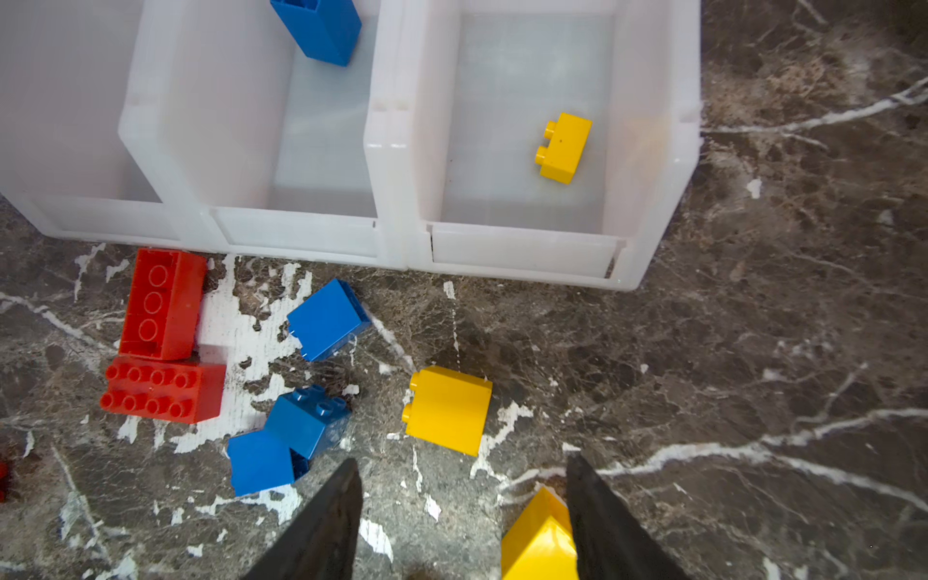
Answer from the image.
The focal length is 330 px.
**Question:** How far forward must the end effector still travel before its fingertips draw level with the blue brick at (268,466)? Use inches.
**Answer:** 2.6 inches

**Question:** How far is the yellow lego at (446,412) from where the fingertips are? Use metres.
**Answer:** 0.073 metres

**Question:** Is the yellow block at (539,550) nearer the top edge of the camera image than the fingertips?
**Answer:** no

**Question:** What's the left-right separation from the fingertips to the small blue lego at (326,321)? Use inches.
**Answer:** left: 3.1 inches

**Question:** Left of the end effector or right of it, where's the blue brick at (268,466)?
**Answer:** left

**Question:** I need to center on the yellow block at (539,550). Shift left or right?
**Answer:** right

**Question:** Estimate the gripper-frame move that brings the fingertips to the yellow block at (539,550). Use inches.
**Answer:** right: 1.5 inches, then down: 3.3 inches, then forward: 0.9 inches

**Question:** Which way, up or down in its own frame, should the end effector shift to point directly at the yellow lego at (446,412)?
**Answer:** down

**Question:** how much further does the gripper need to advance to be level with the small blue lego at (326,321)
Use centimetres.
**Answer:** 10.8 centimetres

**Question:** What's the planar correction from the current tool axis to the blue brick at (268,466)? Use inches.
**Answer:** left: 4.4 inches, then down: 3.3 inches

